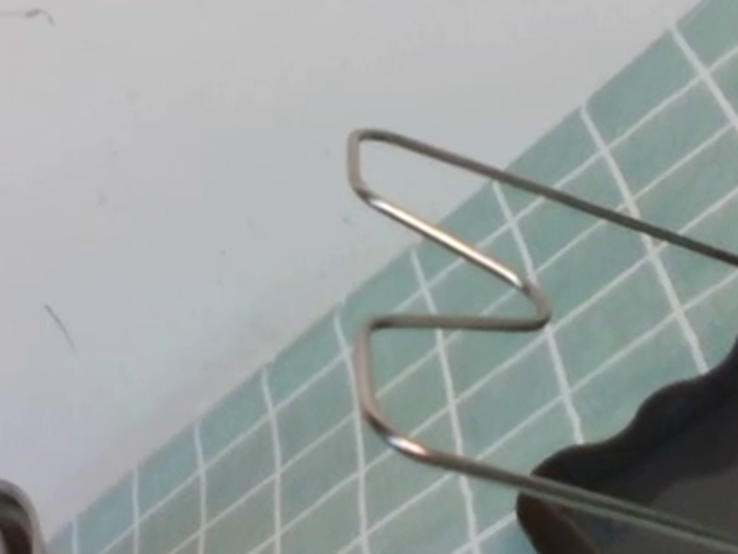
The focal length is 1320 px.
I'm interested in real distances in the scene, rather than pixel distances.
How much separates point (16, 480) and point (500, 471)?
337mm

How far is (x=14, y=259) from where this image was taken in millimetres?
614

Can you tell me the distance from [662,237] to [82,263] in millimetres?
272

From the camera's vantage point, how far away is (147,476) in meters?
0.655

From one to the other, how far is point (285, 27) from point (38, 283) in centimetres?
17.1

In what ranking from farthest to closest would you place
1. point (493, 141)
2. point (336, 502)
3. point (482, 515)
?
point (493, 141)
point (336, 502)
point (482, 515)

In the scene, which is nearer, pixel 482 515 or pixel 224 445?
pixel 482 515

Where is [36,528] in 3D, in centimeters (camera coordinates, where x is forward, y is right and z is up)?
(38.3, -9.7, -7.3)

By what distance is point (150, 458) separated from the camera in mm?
667

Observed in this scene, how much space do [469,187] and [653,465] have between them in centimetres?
22.7

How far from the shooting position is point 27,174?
0.592m

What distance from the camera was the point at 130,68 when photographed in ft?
1.877

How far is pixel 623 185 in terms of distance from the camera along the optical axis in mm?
533

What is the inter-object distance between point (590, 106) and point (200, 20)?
172mm

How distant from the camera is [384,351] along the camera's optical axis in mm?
575

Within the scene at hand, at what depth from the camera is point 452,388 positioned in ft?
1.713

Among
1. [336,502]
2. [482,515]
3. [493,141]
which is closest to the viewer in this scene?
[482,515]

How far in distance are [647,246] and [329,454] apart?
0.157 metres

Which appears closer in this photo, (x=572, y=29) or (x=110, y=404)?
(x=572, y=29)

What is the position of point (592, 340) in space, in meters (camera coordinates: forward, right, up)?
(0.482, 0.081, -0.023)

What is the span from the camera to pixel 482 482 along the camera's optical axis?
471 mm

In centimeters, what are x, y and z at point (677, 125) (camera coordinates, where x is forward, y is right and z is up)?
(53.3, 12.2, 5.9)
